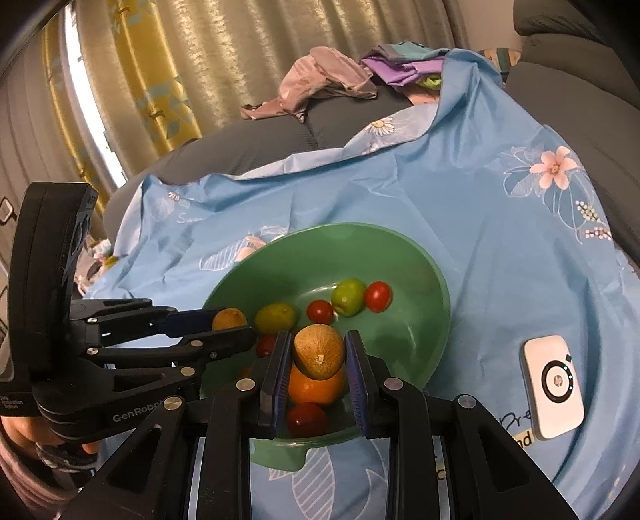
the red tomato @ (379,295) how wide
The real-world width of the red tomato @ (379,295) is close to 2.7cm.
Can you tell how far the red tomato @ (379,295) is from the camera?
The red tomato @ (379,295) has a depth from the camera of 23.3cm.
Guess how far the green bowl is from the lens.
Measured from the camera, the green bowl is 26.8cm away.
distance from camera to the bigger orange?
From where the picture was taken, the bigger orange is about 16.8cm away.
